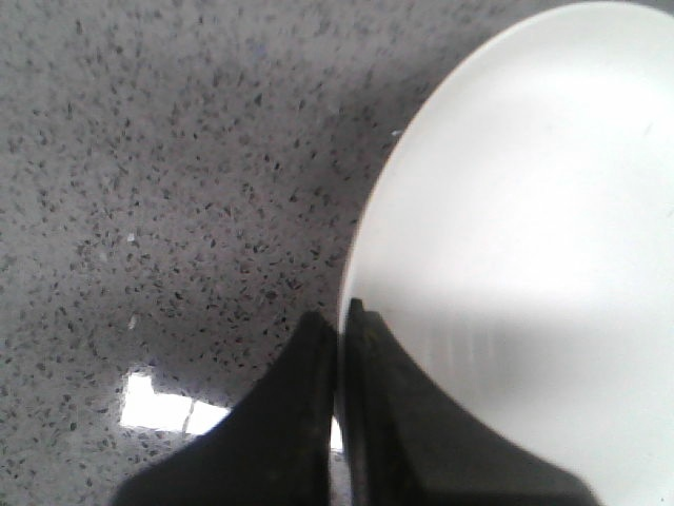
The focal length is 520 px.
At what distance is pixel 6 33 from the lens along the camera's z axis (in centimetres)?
18.4

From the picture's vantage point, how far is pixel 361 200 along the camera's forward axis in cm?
18.9

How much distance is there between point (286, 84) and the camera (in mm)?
190

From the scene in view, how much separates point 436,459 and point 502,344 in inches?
4.54

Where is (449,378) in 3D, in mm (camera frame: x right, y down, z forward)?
(35, 47, 163)

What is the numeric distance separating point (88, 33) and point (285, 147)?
80 mm

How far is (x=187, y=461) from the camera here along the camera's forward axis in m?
0.06

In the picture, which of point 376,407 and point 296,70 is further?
point 296,70

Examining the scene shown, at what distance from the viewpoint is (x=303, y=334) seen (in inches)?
4.27

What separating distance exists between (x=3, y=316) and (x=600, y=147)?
20.8cm

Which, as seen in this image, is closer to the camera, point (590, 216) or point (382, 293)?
point (382, 293)

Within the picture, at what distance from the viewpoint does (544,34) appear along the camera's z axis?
0.15m

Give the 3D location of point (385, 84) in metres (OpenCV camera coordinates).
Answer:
(0.018, -0.054, 0.192)

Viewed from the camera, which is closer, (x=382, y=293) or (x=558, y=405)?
(x=382, y=293)

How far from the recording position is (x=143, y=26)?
0.19 metres

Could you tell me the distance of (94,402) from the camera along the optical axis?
17.5 centimetres

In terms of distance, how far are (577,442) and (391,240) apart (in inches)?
3.74

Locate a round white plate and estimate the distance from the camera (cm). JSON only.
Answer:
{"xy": [527, 211], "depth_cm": 17.0}
